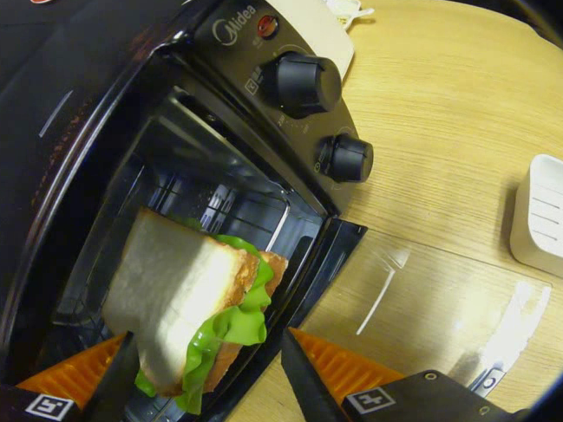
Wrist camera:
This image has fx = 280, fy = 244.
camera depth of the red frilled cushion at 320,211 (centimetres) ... can't see any red frilled cushion
the open black toaster oven at 238,115 depth (centimetres) ... 9.5
